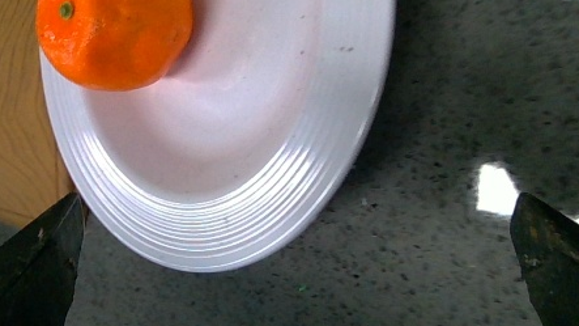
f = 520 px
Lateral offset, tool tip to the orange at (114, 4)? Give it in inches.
2.5 in to the left, more or less.
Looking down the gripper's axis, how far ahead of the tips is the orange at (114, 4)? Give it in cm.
Around 13.7 cm to go.
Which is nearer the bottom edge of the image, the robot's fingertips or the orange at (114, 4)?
The robot's fingertips are nearer the bottom of the image than the orange at (114, 4).
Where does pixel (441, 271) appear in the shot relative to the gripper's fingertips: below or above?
Pixel (441, 271) appears below the gripper's fingertips in the shot.
